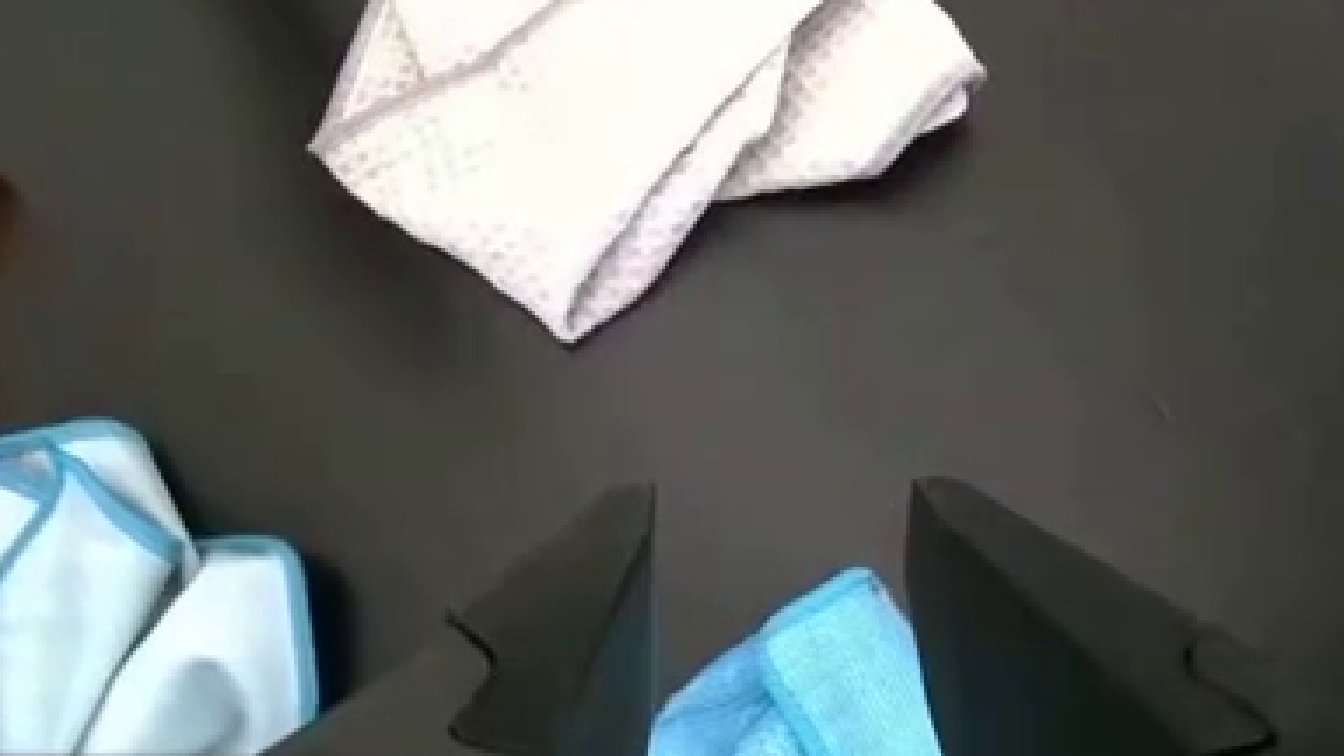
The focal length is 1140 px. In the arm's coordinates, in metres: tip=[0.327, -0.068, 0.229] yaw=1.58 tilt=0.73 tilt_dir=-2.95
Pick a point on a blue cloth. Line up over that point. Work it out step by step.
Blue cloth: at (792, 743)
Where the gripper would land: (835, 668)
Gap right in the image ≈ -0.012 m
Gap up in the image ≈ -0.019 m
Image right, in the arm's axes = (cos(yaw), sin(yaw)) = (cos(1.58), sin(1.58)) = (-0.009, 1.000)
Image up, in the arm's axes = (-sin(yaw), cos(yaw)) = (-1.000, -0.009)
Move = gap right × image right + gap up × image up = -0.012 × (-0.009, 1.000) + (-0.019) × (-1.000, -0.009) = (0.019, -0.012) m
Target = tip + move = (0.327, -0.068) + (0.019, -0.012) = (0.346, -0.080) m
Length of the move = √(0.019² + (-0.012)²) = 0.022 m
Lined up before moving (within 0.02 m)? 0.022 ≥ 0.02, so no
